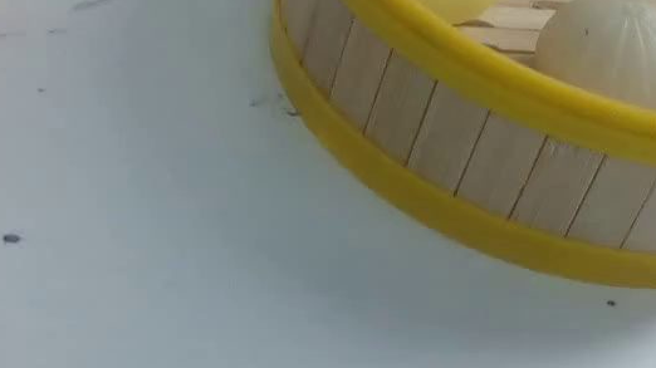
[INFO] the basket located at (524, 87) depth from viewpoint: 32.1 centimeters
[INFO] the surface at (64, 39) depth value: 38.8 centimeters
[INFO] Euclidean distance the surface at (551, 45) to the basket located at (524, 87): 5.6 centimeters
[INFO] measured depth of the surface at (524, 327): 34.2 centimeters
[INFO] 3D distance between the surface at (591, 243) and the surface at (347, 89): 9.1 centimeters
